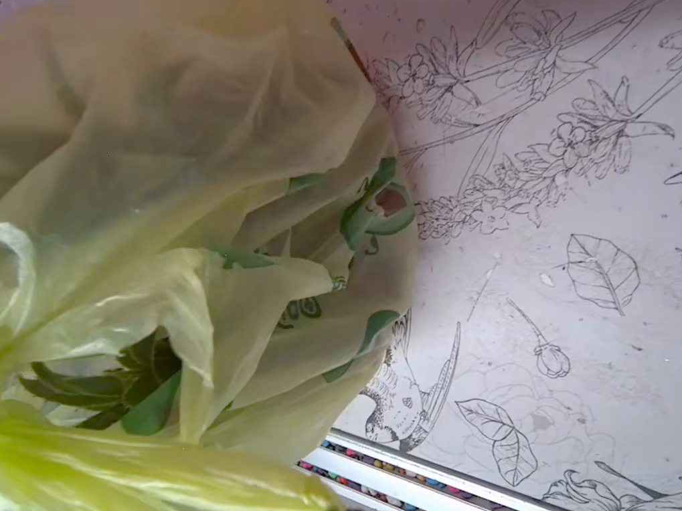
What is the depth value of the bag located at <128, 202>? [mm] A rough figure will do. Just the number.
144
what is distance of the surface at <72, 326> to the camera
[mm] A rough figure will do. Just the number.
139
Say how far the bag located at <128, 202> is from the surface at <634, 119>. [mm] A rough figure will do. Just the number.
243
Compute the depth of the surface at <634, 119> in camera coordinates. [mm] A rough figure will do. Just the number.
237
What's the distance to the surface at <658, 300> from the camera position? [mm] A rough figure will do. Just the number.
246
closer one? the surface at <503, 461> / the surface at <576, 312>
surface at <576, 312>
